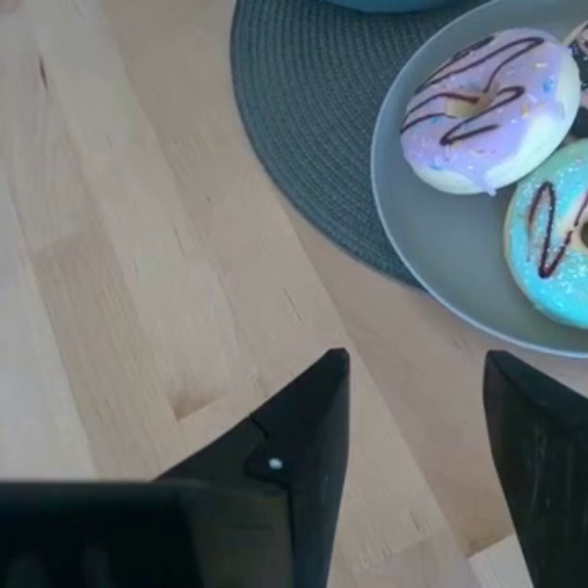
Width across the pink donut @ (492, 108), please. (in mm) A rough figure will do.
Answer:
80
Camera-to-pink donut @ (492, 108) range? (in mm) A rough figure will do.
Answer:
223
